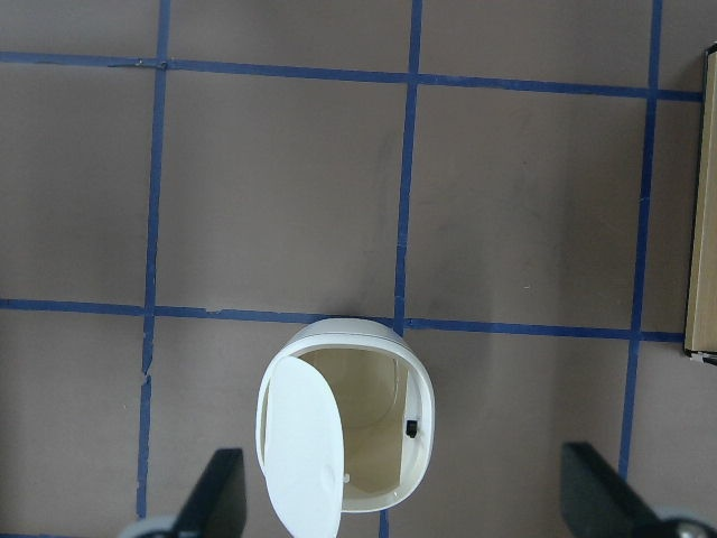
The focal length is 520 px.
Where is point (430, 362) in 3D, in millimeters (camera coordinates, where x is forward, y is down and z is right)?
(518, 97, 65)

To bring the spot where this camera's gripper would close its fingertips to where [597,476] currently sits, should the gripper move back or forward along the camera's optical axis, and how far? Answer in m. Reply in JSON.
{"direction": "back", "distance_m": 0.035}

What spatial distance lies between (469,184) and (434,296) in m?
0.116

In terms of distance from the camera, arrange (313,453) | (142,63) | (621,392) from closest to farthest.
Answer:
(313,453), (142,63), (621,392)

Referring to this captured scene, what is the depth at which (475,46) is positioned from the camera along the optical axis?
0.500 m

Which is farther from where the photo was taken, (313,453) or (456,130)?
(456,130)

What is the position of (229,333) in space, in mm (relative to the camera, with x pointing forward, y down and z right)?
(512, 67, -135)

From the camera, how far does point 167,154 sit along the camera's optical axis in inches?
19.55

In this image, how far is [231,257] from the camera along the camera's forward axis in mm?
507

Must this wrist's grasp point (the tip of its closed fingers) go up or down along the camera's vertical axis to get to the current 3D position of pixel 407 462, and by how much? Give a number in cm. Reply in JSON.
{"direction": "down", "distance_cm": 8.8}

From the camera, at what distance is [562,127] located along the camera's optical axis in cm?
50.7

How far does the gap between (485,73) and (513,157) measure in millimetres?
86

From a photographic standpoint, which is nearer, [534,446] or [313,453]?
[313,453]

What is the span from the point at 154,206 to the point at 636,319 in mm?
490

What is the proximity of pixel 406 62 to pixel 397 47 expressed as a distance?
0.016m

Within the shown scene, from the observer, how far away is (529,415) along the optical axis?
523mm

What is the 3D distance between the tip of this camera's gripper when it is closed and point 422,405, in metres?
0.239

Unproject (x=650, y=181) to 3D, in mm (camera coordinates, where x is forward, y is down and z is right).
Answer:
(512, -84, 282)

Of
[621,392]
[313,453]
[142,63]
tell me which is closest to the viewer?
[313,453]

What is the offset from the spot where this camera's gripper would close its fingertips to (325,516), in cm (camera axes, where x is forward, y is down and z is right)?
(18.2, 10.6, -3.7)

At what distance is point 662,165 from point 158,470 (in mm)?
586

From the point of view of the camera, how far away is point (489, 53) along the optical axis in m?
0.501

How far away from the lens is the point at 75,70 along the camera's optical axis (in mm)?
492

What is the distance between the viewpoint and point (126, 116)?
494mm

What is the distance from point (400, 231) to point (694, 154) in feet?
0.987

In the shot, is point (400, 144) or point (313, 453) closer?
point (313, 453)

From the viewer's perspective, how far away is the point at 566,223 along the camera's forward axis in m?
0.513
